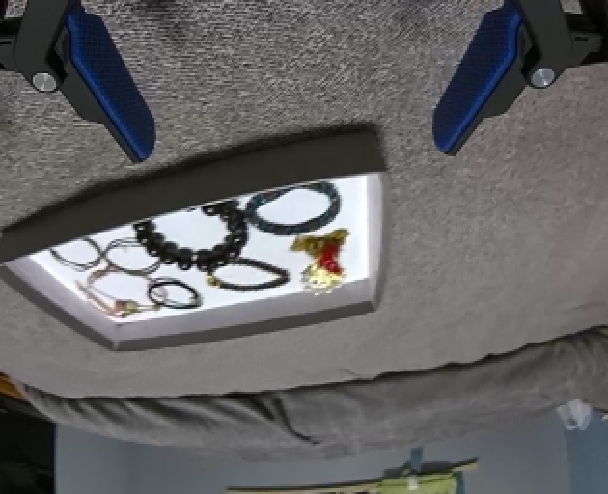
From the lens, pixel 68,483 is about 1337 mm away.
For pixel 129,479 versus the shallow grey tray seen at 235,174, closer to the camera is the shallow grey tray seen at 235,174.
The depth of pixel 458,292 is 393 mm.
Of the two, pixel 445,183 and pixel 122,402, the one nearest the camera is pixel 445,183.
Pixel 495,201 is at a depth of 257 mm.
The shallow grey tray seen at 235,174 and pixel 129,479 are 2656 mm apart.
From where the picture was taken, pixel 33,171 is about 172 mm away.
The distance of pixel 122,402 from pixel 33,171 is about 730 mm.
